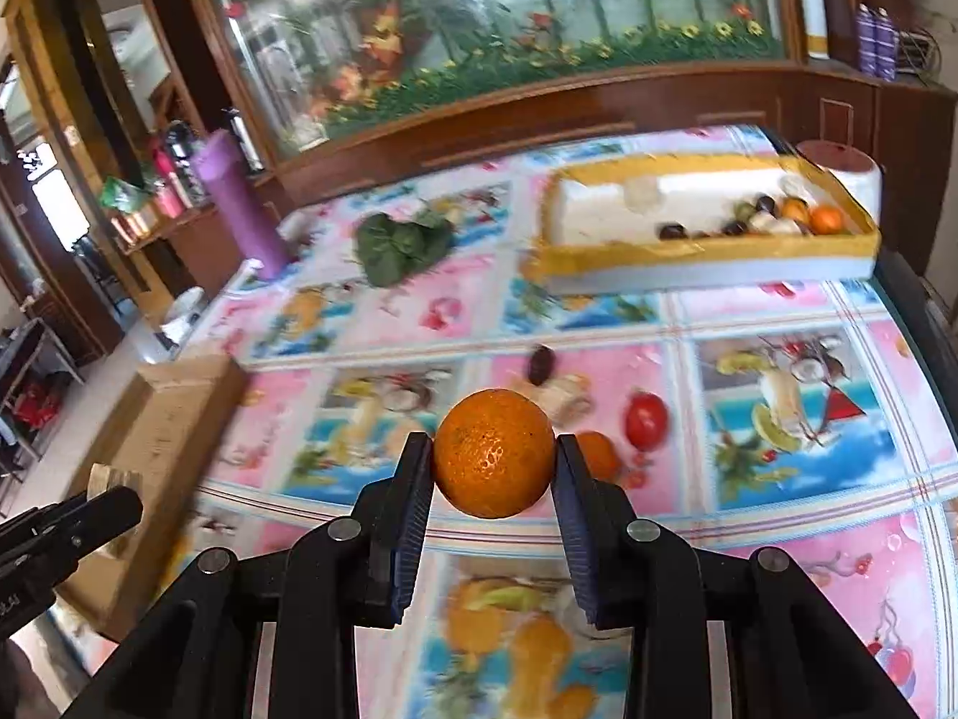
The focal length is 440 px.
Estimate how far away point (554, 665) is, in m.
0.16
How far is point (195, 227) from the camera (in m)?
1.43
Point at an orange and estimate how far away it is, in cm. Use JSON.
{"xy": [493, 453], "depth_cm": 10.9}
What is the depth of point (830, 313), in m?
0.26
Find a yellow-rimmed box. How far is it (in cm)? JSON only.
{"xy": [703, 252], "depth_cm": 28.9}
